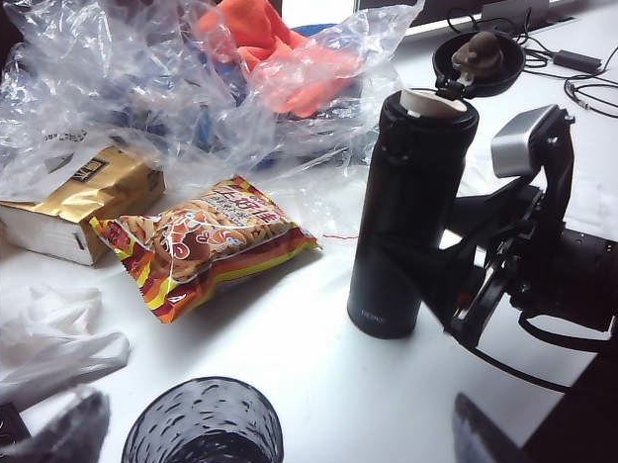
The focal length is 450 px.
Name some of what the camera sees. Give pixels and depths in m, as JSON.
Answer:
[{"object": "striped glossy snack bag", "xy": [207, 240], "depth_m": 0.380}]

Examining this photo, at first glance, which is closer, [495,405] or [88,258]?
[495,405]

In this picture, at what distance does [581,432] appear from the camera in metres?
0.334

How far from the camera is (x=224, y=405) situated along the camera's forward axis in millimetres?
259

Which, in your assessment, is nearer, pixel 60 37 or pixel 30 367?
pixel 30 367

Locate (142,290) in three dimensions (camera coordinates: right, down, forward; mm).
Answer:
(-135, 48, 370)

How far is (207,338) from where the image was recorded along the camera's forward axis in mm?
382

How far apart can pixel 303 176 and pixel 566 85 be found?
2.101 ft

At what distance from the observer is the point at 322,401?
1.127 feet

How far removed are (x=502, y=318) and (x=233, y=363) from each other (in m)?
0.248

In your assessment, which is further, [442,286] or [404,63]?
[404,63]

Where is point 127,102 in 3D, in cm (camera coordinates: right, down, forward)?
(-17.7, -12.6, 44.3)

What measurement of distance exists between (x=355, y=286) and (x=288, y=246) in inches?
3.55

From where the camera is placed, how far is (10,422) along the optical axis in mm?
310

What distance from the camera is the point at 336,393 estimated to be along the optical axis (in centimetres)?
34.9

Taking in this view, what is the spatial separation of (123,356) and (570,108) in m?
0.817

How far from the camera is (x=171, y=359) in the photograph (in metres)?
0.365

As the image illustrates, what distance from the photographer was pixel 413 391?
0.354 metres
